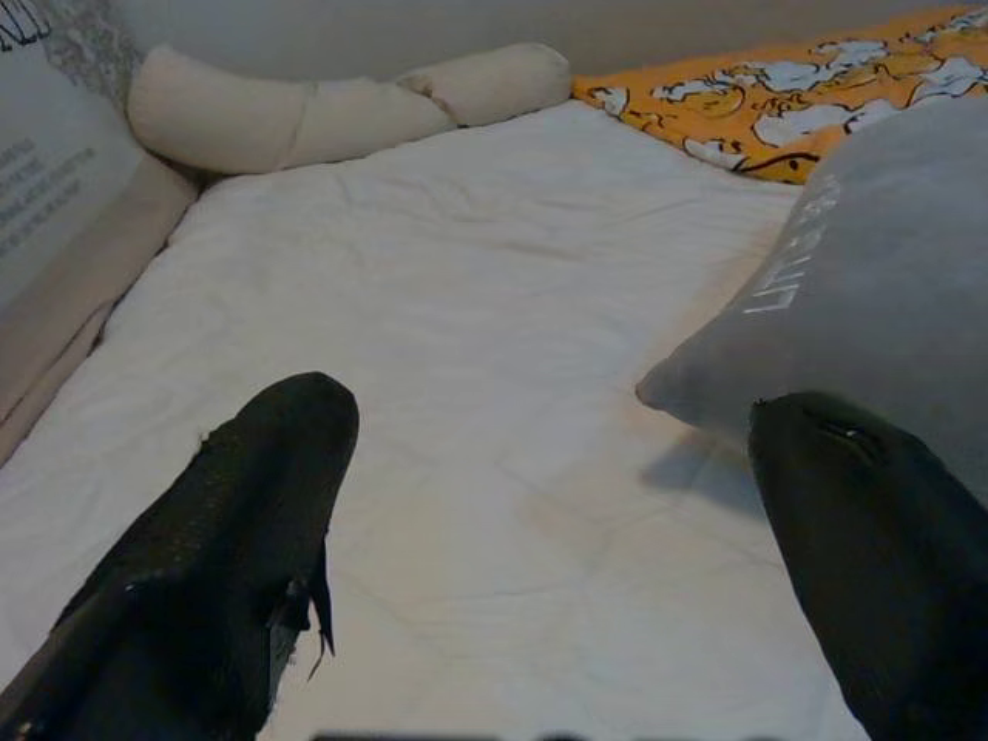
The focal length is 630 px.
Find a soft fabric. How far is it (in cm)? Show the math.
Position in the image: (485, 88)
Edge pixels: (434, 101), (569, 65)
Size in pixels = sqrt((569 - 434)^2 + (101 - 65)^2) = 140 px
Real size ≈ 24.9 cm
Depth = focal length * real size / size in pixels = 630 * 24.9 / 140 = 112.0 cm
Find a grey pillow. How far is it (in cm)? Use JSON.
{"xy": [862, 309], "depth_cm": 27.1}
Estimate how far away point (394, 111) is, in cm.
101.5
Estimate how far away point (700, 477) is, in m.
0.356
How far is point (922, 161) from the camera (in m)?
0.337
